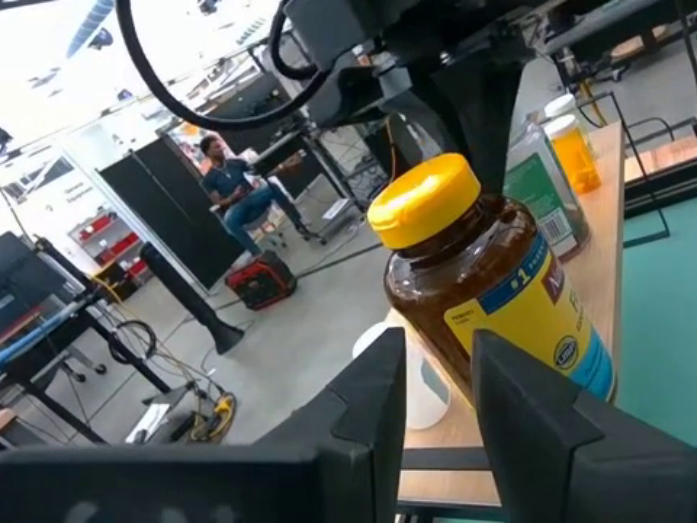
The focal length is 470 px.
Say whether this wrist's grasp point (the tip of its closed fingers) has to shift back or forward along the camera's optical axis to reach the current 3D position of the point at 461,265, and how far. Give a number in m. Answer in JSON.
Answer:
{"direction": "forward", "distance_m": 0.069}

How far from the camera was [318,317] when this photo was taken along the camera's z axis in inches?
126.83

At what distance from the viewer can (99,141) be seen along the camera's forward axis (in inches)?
175.51

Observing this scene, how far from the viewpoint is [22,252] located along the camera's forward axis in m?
2.86

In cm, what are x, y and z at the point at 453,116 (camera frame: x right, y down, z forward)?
(5.7, -7.7, 24.8)

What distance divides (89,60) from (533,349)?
5.13 metres

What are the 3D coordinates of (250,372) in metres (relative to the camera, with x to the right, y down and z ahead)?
(-0.641, 0.739, 3.198)

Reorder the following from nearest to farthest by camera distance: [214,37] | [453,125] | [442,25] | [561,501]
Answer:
[561,501] → [442,25] → [453,125] → [214,37]

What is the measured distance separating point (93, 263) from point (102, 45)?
6.373ft

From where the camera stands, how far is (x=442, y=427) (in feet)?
0.90

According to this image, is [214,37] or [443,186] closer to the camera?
[443,186]

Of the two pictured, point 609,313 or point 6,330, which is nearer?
point 609,313

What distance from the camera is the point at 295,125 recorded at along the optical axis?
411.7 cm

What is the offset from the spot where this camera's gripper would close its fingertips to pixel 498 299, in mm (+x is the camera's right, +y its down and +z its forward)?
(35, -6, 64)

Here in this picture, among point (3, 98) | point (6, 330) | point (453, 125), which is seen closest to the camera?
point (453, 125)

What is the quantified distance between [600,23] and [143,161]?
4.43m

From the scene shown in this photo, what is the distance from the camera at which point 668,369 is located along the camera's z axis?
364mm

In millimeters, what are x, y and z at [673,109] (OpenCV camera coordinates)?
(1858, -872, 2501)

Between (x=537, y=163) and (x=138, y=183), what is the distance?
4727mm

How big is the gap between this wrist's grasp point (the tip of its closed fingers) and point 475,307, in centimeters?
7.1

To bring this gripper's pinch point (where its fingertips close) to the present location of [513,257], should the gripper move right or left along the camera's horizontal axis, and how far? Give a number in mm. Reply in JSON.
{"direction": "right", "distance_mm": 40}

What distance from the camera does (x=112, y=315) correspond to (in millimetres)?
3157

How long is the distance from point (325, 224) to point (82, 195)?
220.4 centimetres

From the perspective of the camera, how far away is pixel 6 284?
110.19 inches

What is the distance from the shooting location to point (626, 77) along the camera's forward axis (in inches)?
130.72

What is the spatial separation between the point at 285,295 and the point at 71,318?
1.49m

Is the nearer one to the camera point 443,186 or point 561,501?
point 561,501
